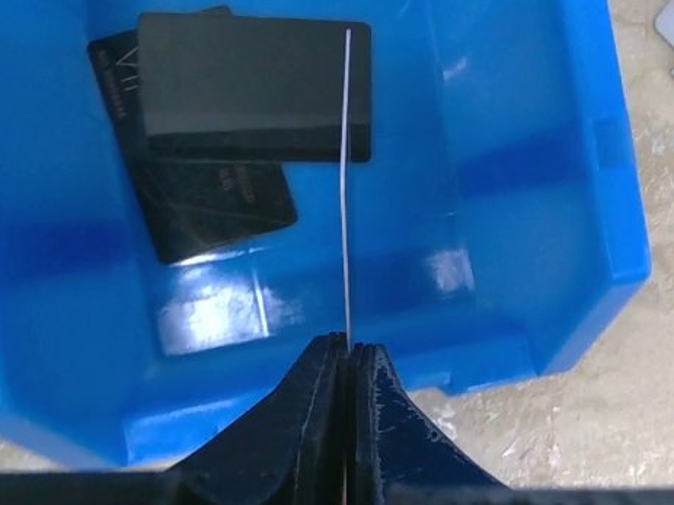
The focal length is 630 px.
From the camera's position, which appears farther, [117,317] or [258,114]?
[258,114]

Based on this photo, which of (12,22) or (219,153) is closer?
(12,22)

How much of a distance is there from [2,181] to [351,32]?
0.443 ft

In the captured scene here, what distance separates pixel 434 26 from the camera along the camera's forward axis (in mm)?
235

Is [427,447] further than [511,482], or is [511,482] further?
[511,482]

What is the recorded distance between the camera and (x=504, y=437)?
0.25 m

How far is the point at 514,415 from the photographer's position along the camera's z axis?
0.25 meters

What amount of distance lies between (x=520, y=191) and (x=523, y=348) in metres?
0.05

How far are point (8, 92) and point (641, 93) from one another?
0.743ft

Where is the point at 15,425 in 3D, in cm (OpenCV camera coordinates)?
(-6.9, 3.7, 14.0)

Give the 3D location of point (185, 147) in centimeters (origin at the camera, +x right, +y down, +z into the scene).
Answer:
(-5.5, -3.8, 23.3)

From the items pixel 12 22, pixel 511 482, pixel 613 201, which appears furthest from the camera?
pixel 511 482

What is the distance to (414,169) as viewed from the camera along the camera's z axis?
241 millimetres

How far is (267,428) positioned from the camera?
0.09 metres

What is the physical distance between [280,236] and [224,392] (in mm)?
67

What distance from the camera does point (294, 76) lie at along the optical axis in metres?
0.23

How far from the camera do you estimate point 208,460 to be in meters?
0.08

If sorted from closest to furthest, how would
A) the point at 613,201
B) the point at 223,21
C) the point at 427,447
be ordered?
the point at 427,447 → the point at 613,201 → the point at 223,21

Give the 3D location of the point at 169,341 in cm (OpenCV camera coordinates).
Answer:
(-6.2, 3.3, 23.8)

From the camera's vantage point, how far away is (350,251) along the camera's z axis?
0.794 ft

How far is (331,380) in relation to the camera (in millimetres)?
111

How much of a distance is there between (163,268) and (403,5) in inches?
5.30

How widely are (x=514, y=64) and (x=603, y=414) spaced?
162 millimetres
